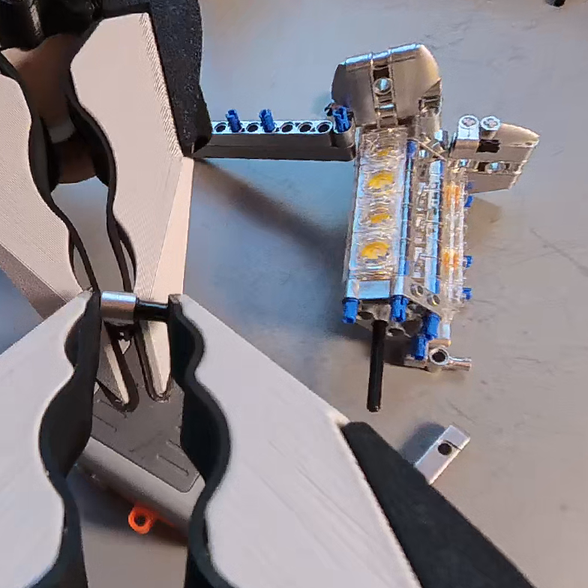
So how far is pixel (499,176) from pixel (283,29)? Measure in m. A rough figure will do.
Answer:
roughly 0.15 metres
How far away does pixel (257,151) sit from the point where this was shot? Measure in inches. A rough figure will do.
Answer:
roughly 11 inches
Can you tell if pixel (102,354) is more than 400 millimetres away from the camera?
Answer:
no
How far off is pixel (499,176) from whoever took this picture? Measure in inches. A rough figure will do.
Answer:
roughly 12 inches
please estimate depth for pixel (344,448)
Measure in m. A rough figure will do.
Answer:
roughly 0.09 metres
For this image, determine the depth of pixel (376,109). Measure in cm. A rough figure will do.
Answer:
roughly 27 centimetres
